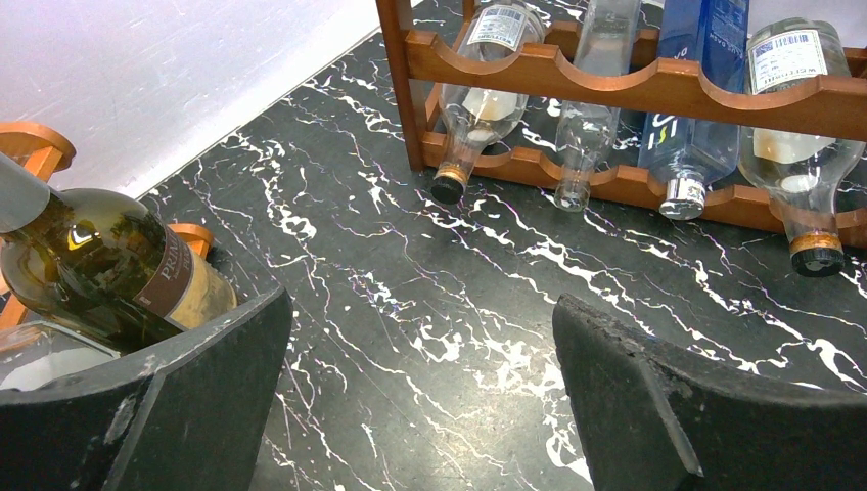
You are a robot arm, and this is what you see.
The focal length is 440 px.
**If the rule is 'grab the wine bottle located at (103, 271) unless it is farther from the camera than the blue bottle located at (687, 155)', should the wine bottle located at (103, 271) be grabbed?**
Yes

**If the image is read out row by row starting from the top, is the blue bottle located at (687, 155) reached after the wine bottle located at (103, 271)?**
No

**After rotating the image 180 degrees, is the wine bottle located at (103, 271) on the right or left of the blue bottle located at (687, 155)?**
Right

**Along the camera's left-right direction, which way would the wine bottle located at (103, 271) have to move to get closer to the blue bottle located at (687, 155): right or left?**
Right

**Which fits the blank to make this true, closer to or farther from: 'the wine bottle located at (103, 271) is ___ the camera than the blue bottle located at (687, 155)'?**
Closer to

